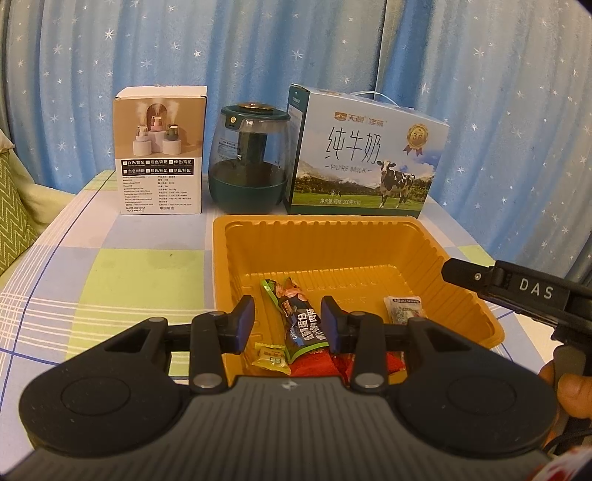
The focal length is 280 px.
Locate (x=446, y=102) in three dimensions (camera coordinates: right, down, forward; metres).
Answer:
(0.399, -0.332, 0.556)

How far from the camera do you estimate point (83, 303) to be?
23.6 centimetres

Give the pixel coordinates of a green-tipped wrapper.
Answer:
(269,288)

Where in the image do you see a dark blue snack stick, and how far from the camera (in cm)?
(302,322), 24.2 cm

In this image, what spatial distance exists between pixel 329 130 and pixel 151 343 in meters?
0.38

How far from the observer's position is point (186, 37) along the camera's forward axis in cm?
52.7

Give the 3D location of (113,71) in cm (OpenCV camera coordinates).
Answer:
(-50.3, -46.6, 56.9)

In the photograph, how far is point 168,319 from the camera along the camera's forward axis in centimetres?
25.3

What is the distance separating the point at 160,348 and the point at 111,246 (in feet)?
1.02

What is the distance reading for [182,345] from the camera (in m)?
0.09

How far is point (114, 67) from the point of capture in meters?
0.56

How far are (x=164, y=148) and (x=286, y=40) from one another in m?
0.46

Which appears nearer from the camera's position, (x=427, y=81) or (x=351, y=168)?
(x=351, y=168)

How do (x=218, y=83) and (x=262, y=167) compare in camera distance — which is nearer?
(x=262, y=167)

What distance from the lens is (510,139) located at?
1.839 feet

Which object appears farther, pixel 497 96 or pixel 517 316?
pixel 497 96

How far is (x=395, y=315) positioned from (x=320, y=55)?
1.870 ft

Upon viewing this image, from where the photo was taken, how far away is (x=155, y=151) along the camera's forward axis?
0.34 m

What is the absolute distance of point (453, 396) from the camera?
0.154 ft
